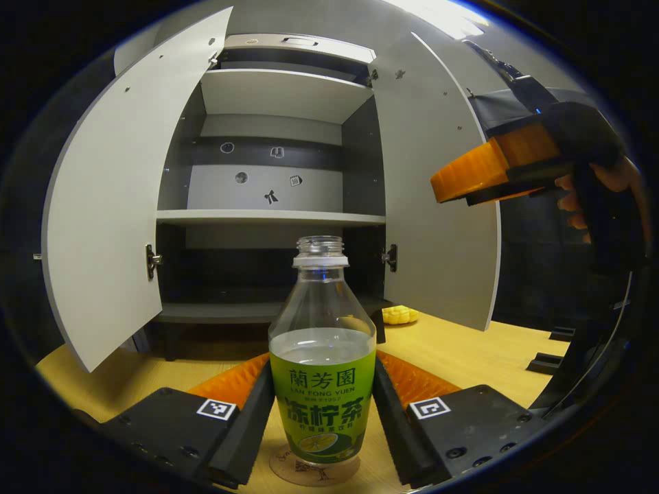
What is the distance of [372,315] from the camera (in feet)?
1.623

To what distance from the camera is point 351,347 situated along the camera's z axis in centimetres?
9.7

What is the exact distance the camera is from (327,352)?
9.4cm

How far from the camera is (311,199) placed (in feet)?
2.249

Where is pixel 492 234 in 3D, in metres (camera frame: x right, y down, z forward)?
(0.221, -0.019, 0.237)

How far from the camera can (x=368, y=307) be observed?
44.1cm

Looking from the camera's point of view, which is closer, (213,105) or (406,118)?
(406,118)

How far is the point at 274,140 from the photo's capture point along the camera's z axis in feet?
2.063

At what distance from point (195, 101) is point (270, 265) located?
0.595m

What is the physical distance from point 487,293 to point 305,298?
0.272m

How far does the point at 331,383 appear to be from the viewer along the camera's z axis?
8.8cm

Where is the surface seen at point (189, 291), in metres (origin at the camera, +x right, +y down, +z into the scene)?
(-0.352, 0.128, 0.460)

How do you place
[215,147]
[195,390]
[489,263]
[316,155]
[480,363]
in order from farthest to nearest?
[316,155]
[215,147]
[480,363]
[489,263]
[195,390]

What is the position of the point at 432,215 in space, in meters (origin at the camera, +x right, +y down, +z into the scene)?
(0.175, -0.062, 0.343)

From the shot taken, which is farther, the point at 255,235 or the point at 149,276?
the point at 255,235

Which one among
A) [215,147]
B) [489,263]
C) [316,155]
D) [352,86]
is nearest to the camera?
[489,263]

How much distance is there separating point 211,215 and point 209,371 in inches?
13.61

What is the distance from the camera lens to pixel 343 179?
699mm

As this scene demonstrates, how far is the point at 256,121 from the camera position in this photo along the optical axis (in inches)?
23.73

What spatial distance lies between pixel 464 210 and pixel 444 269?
0.369 ft

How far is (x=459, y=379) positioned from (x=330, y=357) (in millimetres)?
395

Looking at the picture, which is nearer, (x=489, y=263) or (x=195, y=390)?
(x=195, y=390)
